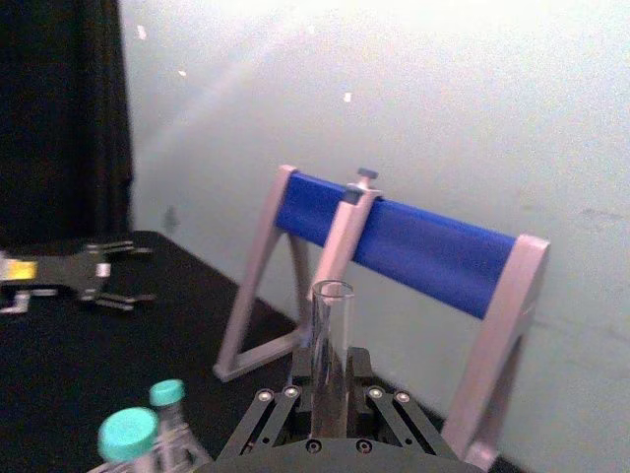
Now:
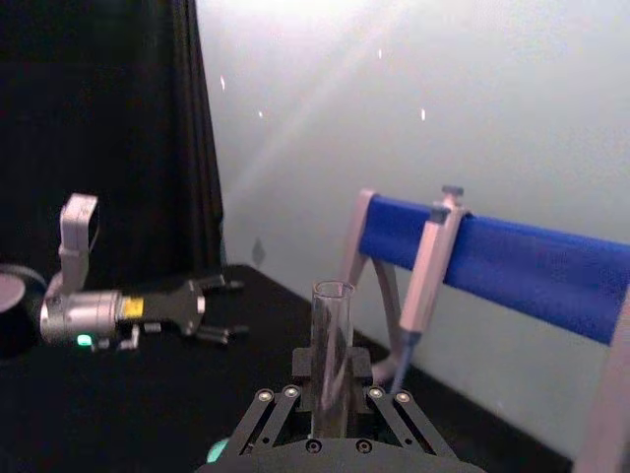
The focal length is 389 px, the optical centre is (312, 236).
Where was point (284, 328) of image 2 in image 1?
[194, 299]
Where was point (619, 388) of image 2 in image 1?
[486, 354]
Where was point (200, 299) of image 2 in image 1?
[102, 264]
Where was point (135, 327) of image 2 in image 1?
[23, 291]
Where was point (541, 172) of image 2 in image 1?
[445, 166]
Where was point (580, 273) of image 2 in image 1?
[467, 257]
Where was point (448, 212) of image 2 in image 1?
[361, 194]
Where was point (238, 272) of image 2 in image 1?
[146, 238]
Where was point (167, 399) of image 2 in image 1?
[60, 370]
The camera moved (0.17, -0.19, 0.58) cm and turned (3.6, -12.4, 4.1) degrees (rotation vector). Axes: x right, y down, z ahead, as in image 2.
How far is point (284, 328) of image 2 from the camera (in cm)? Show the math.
Match in image 1: (194, 299)
Lens distortion: small
With the camera's turn undone = (194, 299) rotated by (-3.6, 12.4, -4.1) degrees = (286, 327)
Shift in x = 286 - 284 = 2 px, too small to triangulate
Estimated depth: about 69.5 cm
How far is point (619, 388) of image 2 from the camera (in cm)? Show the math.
Match in image 1: (486, 354)
Lens distortion: small
With the camera's turn undone = (486, 354) rotated by (-3.6, 12.4, -4.1) degrees = (616, 382)
Shift in y = 382 - 388 = -6 px, too small to triangulate
Estimated depth: about 24.8 cm
